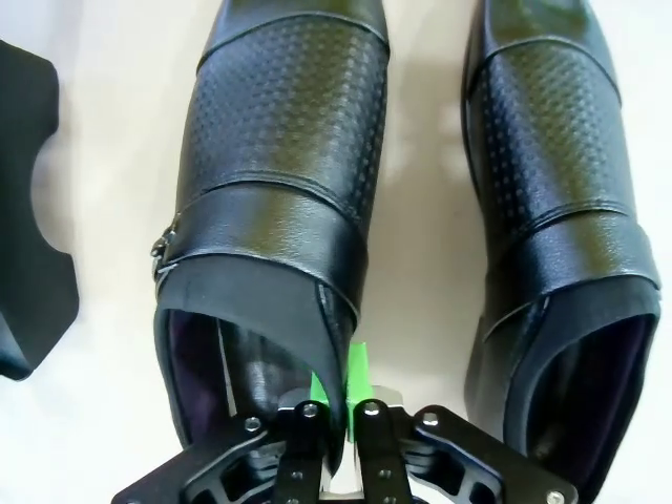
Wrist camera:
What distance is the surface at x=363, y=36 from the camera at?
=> ~12.7 cm
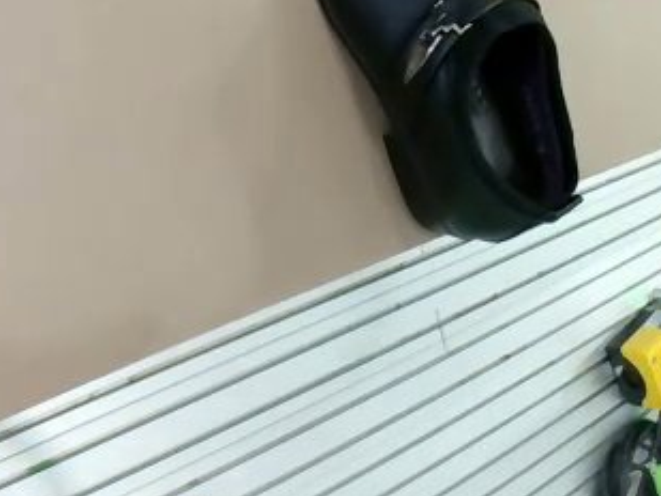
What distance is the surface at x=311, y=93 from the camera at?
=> ~42.9 cm
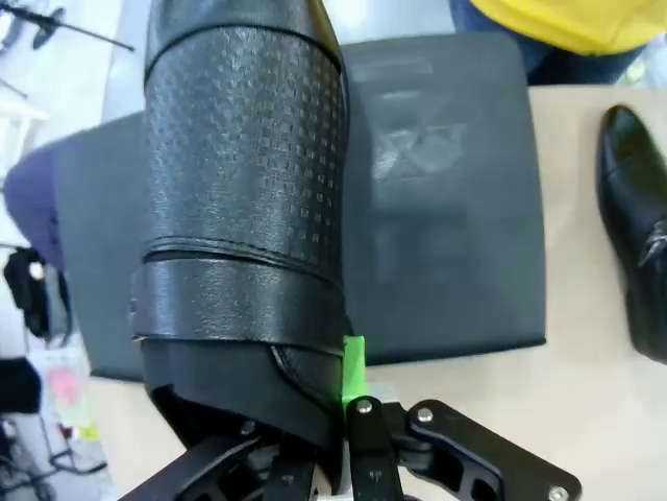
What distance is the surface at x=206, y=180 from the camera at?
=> ~9.4 cm
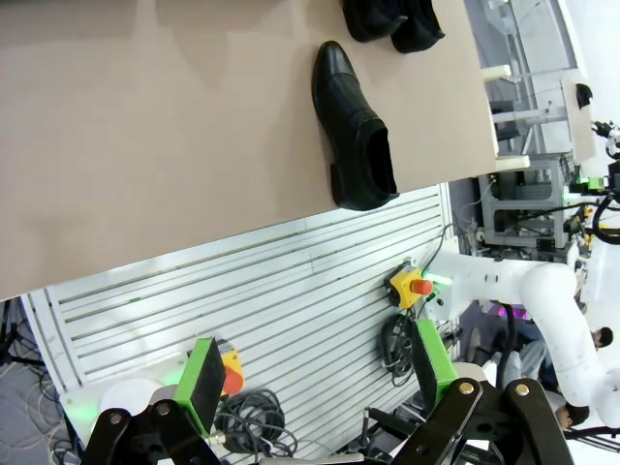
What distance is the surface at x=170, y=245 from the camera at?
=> ~40.6 cm
